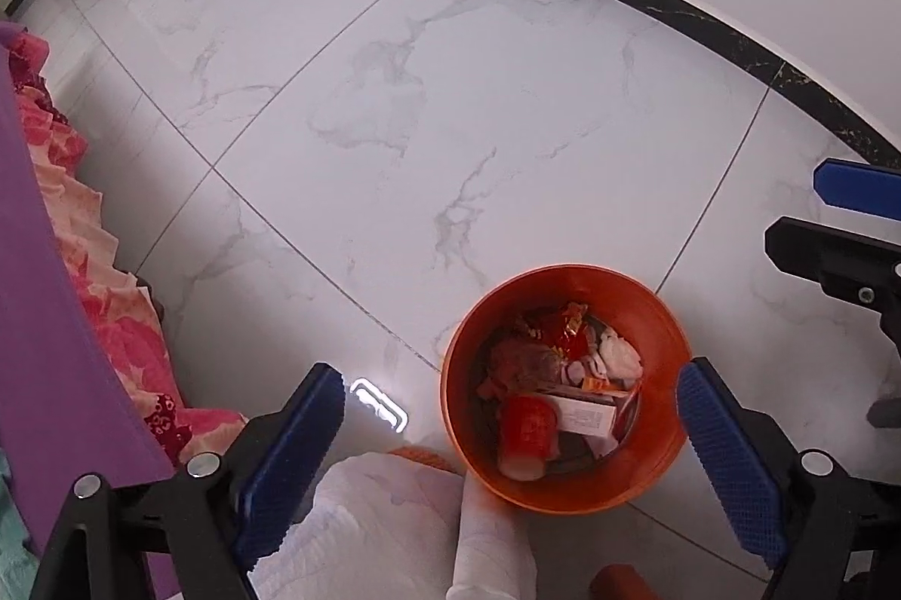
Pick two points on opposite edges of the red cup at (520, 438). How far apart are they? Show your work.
Physical span ≈ 6.9 cm
Endpoints: (499, 437), (558, 440)
Span in the image = √((558 - 499)² + (440 - 437)²) = 59 px
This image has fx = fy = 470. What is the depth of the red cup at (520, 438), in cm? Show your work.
Distance = focal length × physical span / span in the image = 470 × 6.9 / 59 = 55.0 cm
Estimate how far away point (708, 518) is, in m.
0.561
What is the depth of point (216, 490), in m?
0.065
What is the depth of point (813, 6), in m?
0.586
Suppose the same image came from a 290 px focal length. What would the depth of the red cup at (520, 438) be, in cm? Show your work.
Distance = focal length × physical span / span in the image = 290 × 6.9 / 59 = 33.9 cm
